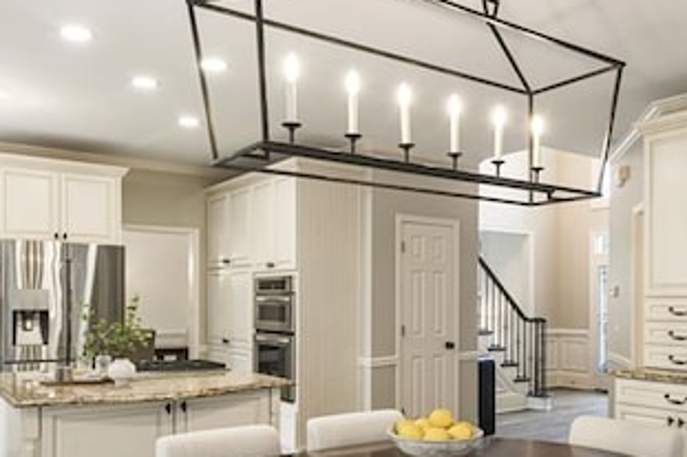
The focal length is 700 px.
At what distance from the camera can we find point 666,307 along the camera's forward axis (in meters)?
4.03

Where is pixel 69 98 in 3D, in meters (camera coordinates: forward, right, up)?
(4.80, -1.75, 0.81)

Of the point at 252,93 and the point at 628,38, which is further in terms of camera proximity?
the point at 252,93

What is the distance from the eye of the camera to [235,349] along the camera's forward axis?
21.0ft

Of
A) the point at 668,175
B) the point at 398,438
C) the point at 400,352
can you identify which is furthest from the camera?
the point at 400,352

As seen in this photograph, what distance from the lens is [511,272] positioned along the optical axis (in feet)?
35.5

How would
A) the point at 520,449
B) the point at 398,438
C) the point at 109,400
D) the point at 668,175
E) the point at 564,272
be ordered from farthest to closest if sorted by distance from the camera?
the point at 564,272 → the point at 668,175 → the point at 109,400 → the point at 520,449 → the point at 398,438

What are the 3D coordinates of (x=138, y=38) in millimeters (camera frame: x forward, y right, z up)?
(3703, -1004, 923)

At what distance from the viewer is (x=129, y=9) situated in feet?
11.0

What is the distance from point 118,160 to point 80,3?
353cm

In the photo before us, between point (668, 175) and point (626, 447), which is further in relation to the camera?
point (668, 175)

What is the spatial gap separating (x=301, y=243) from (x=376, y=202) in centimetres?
74

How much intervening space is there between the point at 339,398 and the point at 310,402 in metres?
0.28

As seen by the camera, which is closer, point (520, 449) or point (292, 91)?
point (292, 91)

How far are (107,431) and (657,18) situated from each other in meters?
3.24

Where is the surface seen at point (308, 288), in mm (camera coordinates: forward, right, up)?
(5580, -267, -487)

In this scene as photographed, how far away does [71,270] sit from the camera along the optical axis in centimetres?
582

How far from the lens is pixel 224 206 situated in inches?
268

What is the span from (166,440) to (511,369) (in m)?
7.31

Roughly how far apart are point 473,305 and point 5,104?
158 inches

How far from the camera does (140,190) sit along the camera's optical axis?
6.85 meters

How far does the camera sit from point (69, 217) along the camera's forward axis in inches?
235

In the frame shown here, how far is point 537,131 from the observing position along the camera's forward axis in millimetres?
2512
